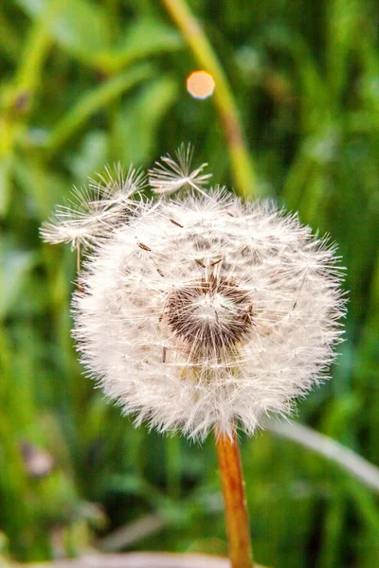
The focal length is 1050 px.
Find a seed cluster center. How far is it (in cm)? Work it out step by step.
Location: (209, 312)
Edges: (166, 310), (251, 314)
Apparent span = √((251 - 166)² + (314 - 310)²) = 85 px
Actual span ≈ 1.3 cm
Distance from the camera = focal length · actual span / apparent span = 1050 · 1.3 / 85 = 16.1 cm
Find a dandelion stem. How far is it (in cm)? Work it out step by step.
Location: (234, 502)
Edges: (225, 434), (243, 567)
Apparent span = √((243 - 225)² + (567 - 434)²) = 134 px
Actual span ≈ 2.1 cm
Distance from the camera = focal length · actual span / apparent span = 1050 · 2.1 / 134 = 16.5 cm
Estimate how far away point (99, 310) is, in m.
0.173
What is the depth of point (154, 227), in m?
0.176
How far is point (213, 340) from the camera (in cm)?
16.3
